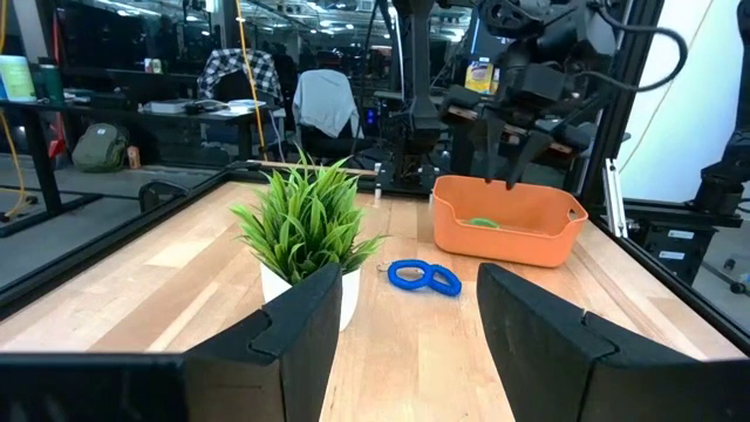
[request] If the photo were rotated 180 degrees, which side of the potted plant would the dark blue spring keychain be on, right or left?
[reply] left
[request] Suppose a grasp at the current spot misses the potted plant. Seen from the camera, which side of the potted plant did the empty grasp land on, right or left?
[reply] right
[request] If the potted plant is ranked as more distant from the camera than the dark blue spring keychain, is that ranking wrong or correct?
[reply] wrong
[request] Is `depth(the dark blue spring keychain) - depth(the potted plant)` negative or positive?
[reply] positive
